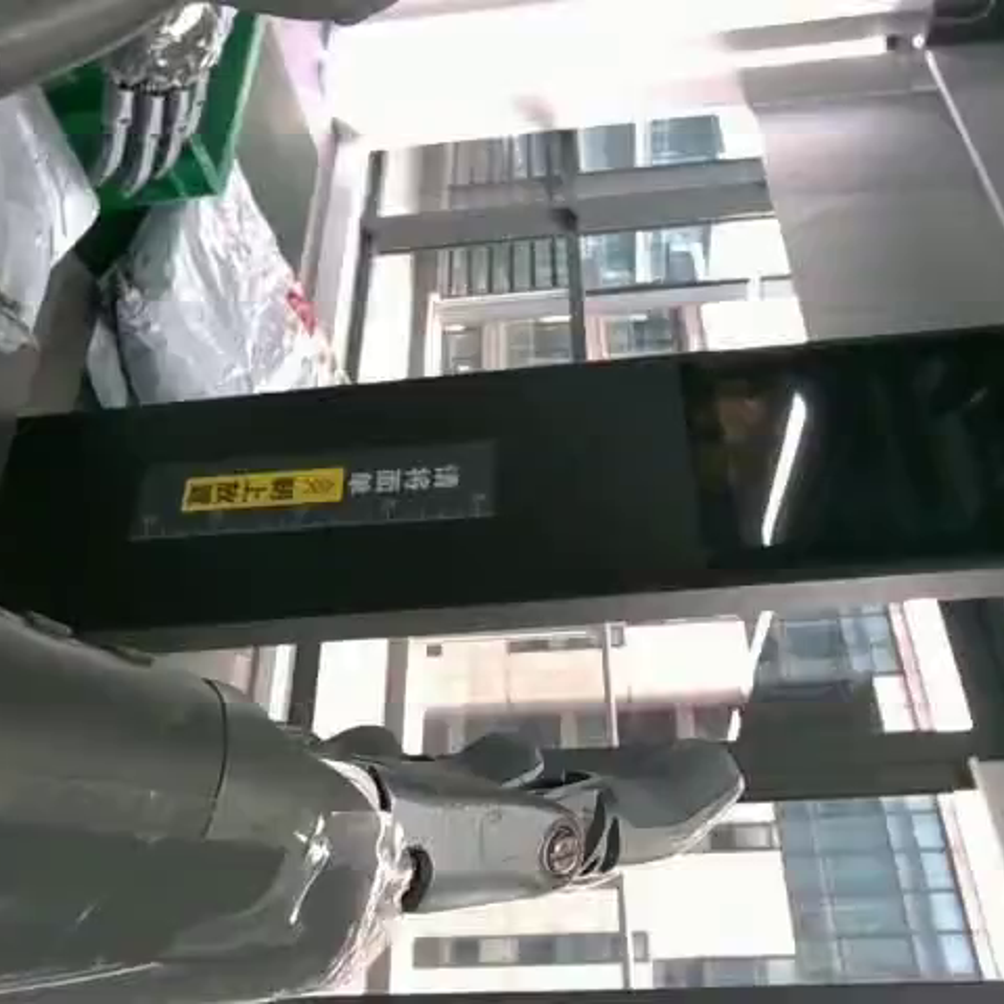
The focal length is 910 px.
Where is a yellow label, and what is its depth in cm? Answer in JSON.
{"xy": [264, 490], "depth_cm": 49.6}
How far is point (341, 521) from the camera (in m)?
0.48
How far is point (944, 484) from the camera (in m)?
0.45
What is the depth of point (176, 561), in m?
0.48
